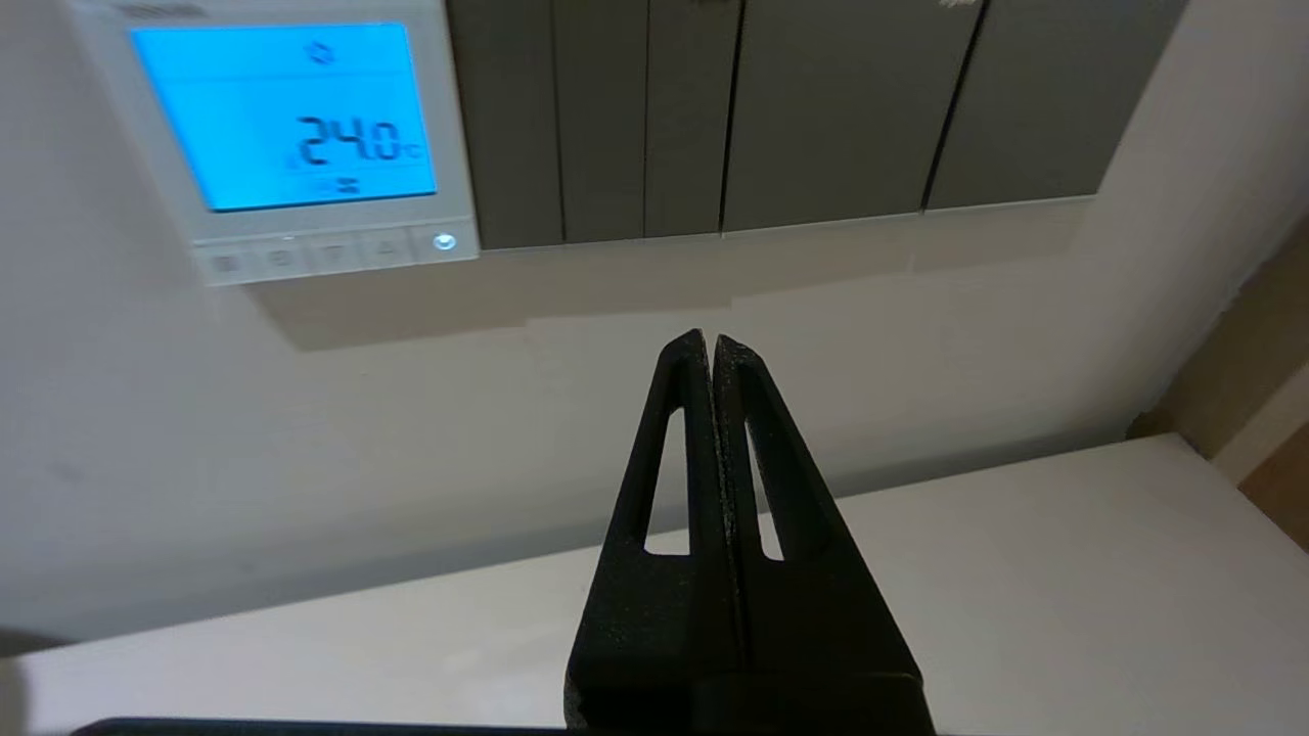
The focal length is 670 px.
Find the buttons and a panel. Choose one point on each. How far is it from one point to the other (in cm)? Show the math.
Buttons: pixel (332, 251), depth ≈ 21.2 cm
Panel: pixel (460, 134), depth ≈ 19.9 cm
Gap across the image ≈ 5.6 cm
Depth gap = 21.2 - 19.9 = 1.3 cm
Straight-line distance = sqrt(gap across the image^2 + depth gap^2) = sqrt(5.6^2 + 1.3^2) = 5.7 cm
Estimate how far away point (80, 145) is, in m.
0.19
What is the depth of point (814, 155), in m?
0.23
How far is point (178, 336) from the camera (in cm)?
23.8
